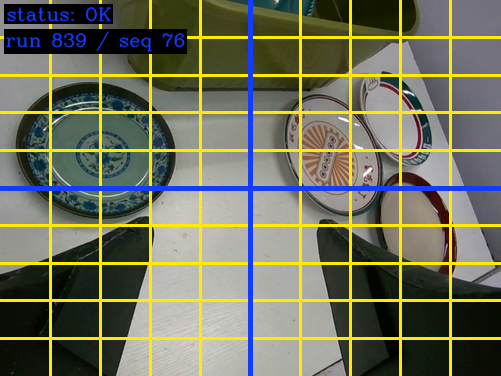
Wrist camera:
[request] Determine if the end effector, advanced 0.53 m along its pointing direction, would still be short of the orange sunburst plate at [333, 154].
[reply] No
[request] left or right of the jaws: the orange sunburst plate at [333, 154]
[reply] right
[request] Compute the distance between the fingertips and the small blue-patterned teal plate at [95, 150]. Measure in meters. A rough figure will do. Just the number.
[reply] 0.24
